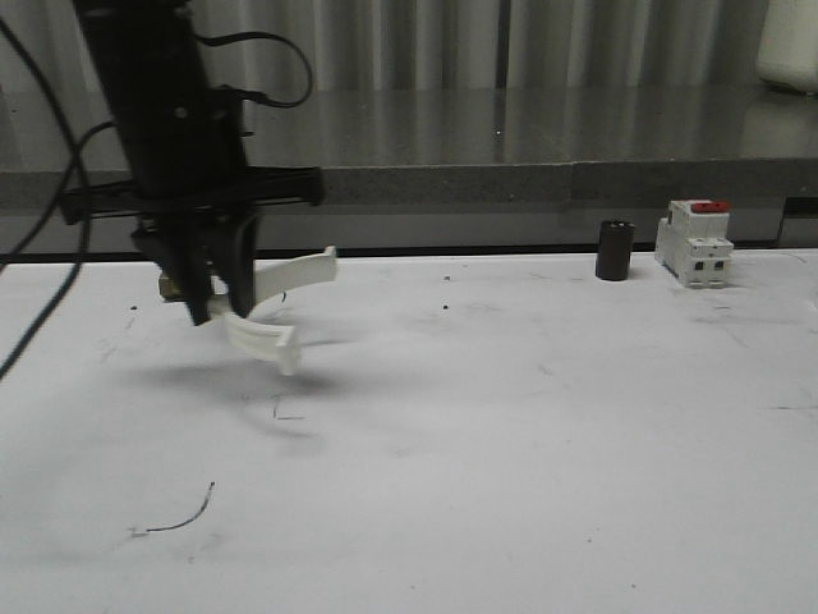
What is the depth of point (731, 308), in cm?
53.6
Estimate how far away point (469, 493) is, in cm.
34.0
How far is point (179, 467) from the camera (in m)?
0.361
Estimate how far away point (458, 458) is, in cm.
36.5
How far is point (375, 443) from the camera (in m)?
0.379
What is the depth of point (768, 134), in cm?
106.3
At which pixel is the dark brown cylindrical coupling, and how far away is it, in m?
(615, 251), 0.577 m
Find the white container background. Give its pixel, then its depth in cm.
(787, 51), 101.4 cm
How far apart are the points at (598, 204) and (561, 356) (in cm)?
23.8
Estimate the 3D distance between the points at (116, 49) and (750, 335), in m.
0.478
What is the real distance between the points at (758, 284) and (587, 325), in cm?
19.3
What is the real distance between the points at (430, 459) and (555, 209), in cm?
36.8
